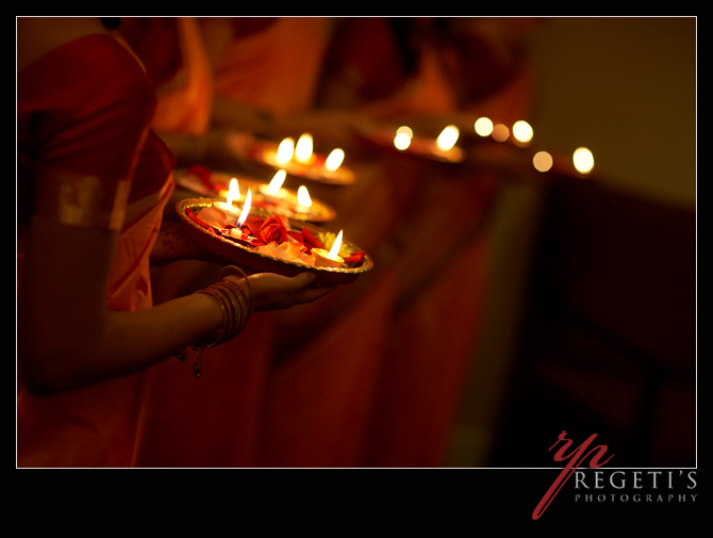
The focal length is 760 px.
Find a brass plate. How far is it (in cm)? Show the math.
Pixel: (261, 258)
Edges: (178, 213), (357, 277)
Span in the image = √((357 - 178)² + (277 - 213)²) = 190 px
Real span ≈ 25.0 cm
Depth = focal length · real span / span in the image = 760 · 25.0 / 190 = 100.0 cm
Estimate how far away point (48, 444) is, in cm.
112.1
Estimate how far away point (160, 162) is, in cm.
107.3
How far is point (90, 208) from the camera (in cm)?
95.4
